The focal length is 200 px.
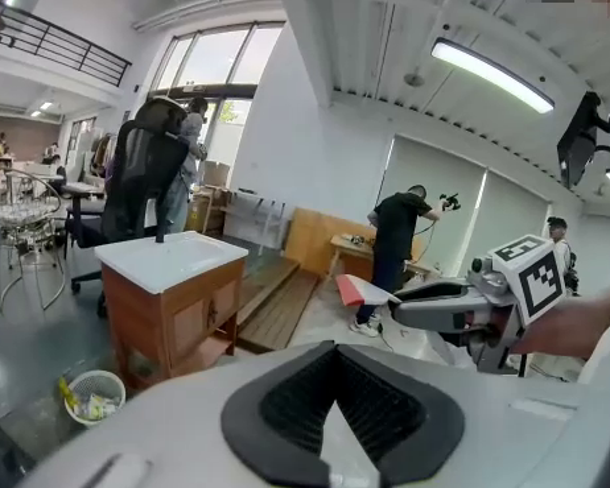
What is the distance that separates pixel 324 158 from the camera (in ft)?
9.46

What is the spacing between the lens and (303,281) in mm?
2585

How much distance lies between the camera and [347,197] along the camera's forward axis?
290.8 cm

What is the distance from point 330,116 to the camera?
2762 millimetres

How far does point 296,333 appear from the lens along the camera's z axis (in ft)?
5.46

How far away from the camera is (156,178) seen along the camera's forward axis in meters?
1.01

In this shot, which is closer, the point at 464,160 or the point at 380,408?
the point at 380,408

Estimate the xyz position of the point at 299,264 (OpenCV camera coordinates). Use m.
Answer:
(-0.092, 0.305, 2.958)

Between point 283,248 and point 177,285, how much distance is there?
2502 mm

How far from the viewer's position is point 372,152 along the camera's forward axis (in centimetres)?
273.4

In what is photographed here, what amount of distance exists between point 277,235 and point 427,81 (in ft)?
9.54

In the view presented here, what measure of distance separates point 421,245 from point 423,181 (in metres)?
1.05

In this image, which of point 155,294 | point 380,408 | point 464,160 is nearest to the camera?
point 380,408

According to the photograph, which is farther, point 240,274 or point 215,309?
point 240,274

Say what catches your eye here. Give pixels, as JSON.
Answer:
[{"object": "squeegee", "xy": [350, 292]}]

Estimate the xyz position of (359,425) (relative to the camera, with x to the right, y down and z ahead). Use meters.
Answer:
(0.024, 0.090, 0.074)

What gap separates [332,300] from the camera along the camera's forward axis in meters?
2.43

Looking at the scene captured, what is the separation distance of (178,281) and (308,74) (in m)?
2.65
